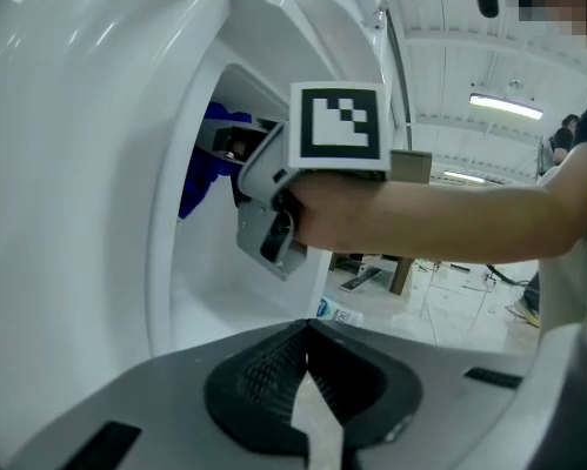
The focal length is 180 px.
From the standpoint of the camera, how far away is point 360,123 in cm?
9.3

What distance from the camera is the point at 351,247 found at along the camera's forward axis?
0.121m

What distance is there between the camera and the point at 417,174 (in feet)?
2.407

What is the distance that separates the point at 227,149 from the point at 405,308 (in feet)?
2.507

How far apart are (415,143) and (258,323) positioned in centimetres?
415.8

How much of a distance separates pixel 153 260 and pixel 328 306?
37.4cm

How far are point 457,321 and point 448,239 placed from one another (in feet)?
2.533

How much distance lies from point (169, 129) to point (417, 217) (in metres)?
0.161

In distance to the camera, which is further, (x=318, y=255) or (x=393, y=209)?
(x=318, y=255)

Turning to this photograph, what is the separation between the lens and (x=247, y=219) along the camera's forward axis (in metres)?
0.149

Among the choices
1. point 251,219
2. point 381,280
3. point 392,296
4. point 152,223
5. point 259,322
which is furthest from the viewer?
point 381,280

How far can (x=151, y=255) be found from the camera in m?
0.097

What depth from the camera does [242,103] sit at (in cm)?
17.0

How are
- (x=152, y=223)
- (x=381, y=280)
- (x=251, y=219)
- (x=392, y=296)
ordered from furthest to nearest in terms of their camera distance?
(x=381, y=280), (x=392, y=296), (x=251, y=219), (x=152, y=223)

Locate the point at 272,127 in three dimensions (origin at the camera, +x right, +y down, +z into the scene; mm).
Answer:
(-17, -82, 122)

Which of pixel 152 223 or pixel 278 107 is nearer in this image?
pixel 152 223

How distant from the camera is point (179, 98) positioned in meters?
0.081

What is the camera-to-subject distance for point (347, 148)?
9.6 centimetres

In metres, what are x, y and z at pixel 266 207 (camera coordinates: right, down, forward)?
(-0.022, -0.022, 0.139)

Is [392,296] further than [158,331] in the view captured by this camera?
Yes

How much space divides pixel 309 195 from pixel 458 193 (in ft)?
0.342

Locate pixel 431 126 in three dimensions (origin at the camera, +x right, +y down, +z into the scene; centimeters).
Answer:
(244.0, -195.3, 236.7)

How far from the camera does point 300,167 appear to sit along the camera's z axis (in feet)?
0.335
